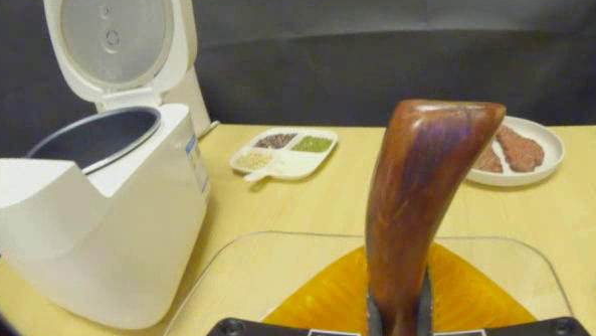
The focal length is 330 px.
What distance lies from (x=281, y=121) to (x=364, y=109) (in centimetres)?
20.2

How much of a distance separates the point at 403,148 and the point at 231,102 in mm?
757

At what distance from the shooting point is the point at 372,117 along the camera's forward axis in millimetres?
705

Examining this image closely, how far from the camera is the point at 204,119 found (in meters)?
0.711

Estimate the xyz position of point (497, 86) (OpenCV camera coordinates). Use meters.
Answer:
(0.413, -0.189, 0.563)

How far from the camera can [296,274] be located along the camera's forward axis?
1.051 feet

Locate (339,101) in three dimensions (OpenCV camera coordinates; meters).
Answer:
(0.091, -0.170, 0.709)

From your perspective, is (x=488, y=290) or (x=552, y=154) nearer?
(x=488, y=290)

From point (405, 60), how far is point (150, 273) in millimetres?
620

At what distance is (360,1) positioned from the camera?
577mm

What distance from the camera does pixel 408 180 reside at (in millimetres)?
73

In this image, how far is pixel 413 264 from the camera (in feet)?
0.277

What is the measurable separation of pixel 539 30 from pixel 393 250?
68.0cm

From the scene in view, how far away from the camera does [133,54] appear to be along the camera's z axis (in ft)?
1.212

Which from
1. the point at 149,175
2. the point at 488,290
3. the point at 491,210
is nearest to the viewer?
the point at 488,290

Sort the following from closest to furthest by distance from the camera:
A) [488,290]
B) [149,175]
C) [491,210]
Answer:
[488,290] < [149,175] < [491,210]

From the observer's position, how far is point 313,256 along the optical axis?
341 millimetres

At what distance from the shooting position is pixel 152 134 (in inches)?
12.12

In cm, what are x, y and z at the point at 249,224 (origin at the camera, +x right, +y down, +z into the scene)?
(-6.4, 8.2, 40.8)

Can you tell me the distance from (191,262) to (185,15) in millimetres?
317

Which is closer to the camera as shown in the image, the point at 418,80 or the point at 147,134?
the point at 147,134

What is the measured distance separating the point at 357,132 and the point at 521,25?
0.427 metres

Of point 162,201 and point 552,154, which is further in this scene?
point 552,154
